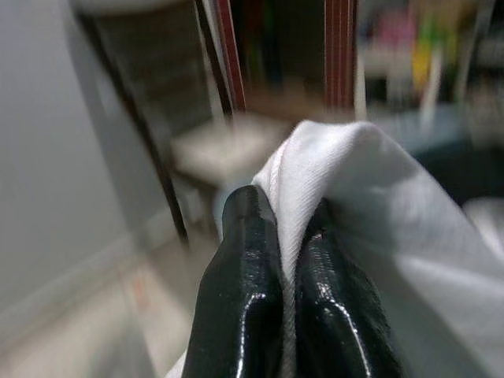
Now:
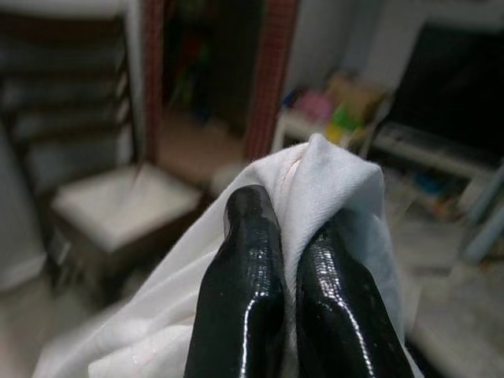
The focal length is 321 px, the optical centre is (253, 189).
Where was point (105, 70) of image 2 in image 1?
[187, 32]
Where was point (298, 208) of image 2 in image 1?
moved
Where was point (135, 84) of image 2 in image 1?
[213, 41]
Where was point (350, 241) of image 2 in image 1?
on the gripper
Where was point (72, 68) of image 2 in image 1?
[160, 36]
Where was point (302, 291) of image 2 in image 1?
on the gripper
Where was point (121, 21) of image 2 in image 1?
out of view
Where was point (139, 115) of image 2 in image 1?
[223, 70]
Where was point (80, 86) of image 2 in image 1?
[170, 51]
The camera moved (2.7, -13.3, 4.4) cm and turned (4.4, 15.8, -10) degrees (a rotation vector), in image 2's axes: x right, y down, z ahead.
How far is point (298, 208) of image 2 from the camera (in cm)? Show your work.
In image 1: it moved, so can't triangulate
Depth by eye ≈ 7.3 cm
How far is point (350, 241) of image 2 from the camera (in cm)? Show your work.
In image 1: it moves with the camera, so can't triangulate
Depth by eye ≈ 8.1 cm
